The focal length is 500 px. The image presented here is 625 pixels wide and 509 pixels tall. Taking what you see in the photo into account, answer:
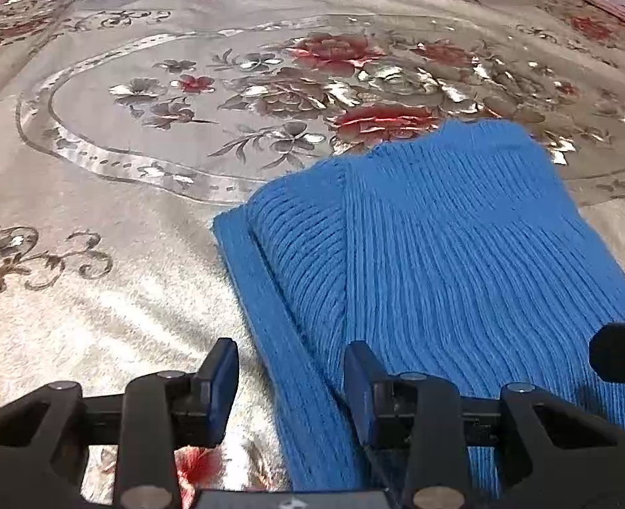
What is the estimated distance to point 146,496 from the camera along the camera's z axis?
0.199 ft

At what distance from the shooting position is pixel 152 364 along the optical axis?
0.21 m

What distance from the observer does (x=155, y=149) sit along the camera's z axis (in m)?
0.33

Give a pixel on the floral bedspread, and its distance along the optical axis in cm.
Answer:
(34, 146), 32.2 cm

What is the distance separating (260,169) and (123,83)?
0.19 meters

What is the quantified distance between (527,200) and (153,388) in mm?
218

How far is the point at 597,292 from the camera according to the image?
18.4 cm

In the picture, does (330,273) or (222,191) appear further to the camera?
(222,191)

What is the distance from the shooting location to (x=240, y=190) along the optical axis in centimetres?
30.0

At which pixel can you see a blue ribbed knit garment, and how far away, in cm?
[428, 267], 19.8 cm

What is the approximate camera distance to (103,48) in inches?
18.44

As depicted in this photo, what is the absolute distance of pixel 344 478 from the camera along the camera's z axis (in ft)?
0.49

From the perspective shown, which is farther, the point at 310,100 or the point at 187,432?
the point at 310,100

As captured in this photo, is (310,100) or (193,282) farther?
(310,100)

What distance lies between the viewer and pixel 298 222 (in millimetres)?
218

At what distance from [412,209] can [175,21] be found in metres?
0.45

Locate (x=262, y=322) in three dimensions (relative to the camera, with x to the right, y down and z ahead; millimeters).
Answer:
(-20, 27, 196)

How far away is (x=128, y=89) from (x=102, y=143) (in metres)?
0.09

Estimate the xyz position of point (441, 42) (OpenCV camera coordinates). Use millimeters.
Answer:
(156, -250, 542)
